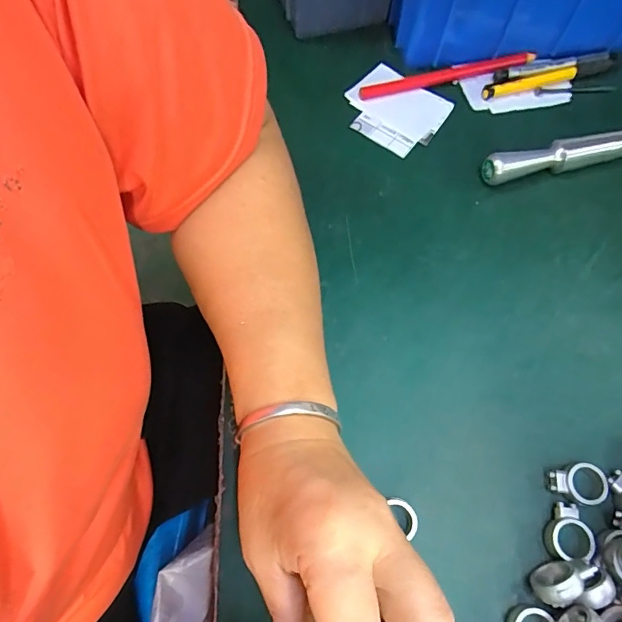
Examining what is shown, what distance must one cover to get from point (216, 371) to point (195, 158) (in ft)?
0.71

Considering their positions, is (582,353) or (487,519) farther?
(582,353)

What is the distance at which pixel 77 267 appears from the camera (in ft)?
0.60

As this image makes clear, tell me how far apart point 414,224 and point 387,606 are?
0.871 ft

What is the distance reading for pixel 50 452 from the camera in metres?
0.18

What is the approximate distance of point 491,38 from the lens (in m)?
0.43

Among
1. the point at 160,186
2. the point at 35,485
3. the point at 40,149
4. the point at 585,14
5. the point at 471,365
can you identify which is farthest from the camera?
the point at 585,14

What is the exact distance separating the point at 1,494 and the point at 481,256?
1.061 feet

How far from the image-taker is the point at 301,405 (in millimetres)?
208

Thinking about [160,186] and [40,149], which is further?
[160,186]

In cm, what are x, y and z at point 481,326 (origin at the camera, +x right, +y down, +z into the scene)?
(12.1, 1.3, 30.6)

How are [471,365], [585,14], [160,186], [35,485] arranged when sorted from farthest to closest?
1. [585,14]
2. [471,365]
3. [160,186]
4. [35,485]

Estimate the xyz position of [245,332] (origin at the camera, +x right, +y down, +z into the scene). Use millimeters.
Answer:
(-34, 13, 228)

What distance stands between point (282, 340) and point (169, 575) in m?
0.35

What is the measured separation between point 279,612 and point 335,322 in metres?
0.19

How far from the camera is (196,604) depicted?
437 millimetres

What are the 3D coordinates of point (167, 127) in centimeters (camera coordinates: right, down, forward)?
(-6.3, -7.7, 20.3)

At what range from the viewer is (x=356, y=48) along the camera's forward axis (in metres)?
0.43

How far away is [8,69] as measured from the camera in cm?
14.1

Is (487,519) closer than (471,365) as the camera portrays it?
Yes

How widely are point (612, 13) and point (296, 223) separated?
0.36 m

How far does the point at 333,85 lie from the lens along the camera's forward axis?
1.374 ft

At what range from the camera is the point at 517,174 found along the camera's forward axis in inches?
14.20
